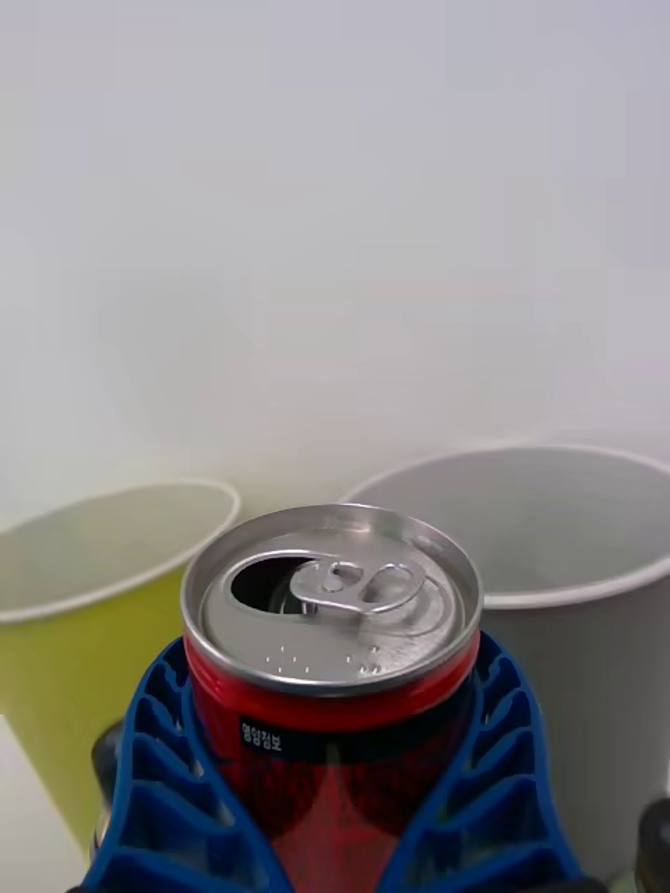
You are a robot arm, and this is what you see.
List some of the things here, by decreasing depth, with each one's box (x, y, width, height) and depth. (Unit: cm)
1. yellow-green bucket: [0, 480, 240, 367], 42.5 cm
2. gray bucket: [343, 446, 327, 432], 38.4 cm

